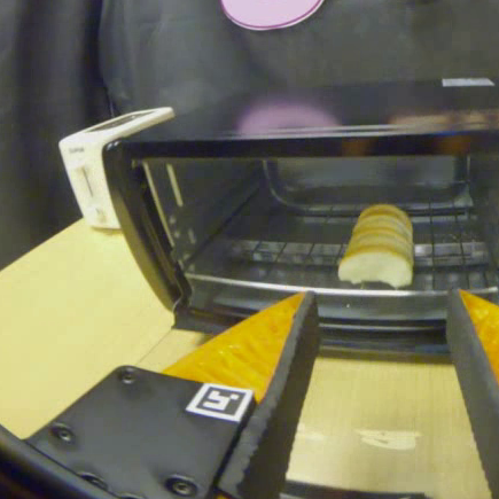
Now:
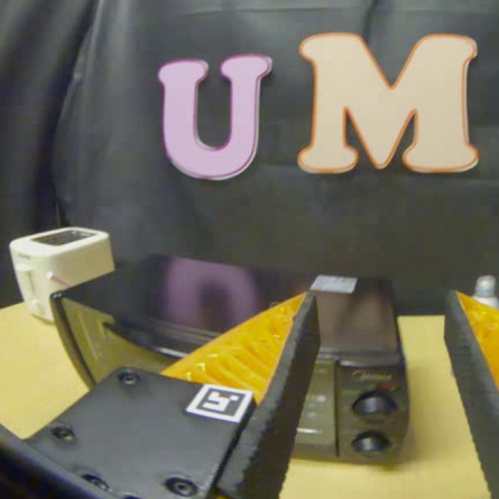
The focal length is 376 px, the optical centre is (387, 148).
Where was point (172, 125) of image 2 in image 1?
out of view
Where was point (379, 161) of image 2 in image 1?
out of view
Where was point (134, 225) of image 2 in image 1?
[198, 97]
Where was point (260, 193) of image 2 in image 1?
[338, 32]
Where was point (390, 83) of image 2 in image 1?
out of view
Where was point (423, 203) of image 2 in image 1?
out of view
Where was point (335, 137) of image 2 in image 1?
out of view
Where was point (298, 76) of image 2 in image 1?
out of view
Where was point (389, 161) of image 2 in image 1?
out of view
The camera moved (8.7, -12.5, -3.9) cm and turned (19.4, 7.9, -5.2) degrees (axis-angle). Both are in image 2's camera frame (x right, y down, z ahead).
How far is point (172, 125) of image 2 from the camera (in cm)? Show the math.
Match in image 1: out of view, so can't triangulate
Depth ≈ 73.1 cm
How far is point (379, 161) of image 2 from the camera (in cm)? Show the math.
Match in image 1: out of view, so can't triangulate
Depth ≈ 69.8 cm
